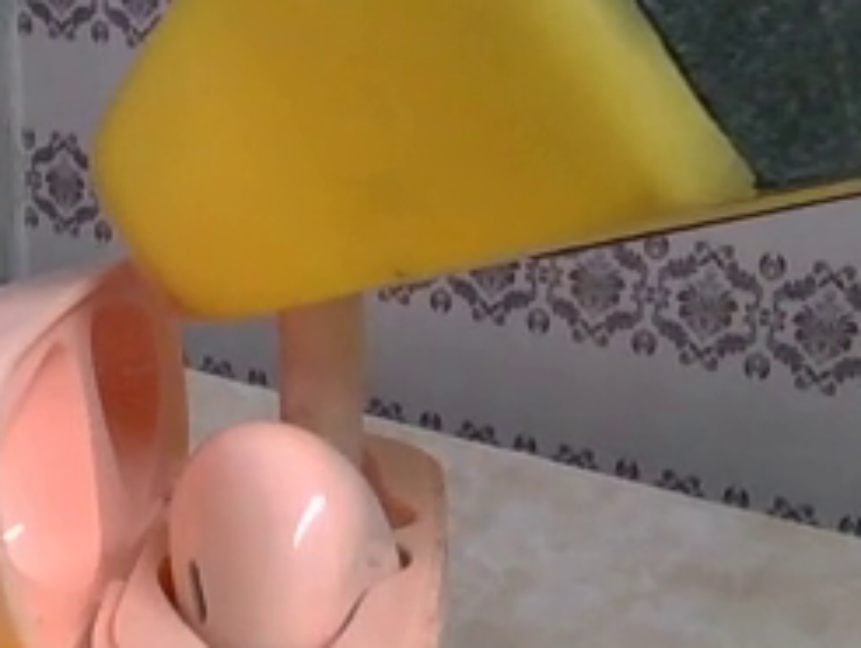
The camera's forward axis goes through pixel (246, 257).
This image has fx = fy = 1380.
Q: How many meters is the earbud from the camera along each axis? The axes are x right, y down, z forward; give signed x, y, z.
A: (0.002, 0.016, 0.078)
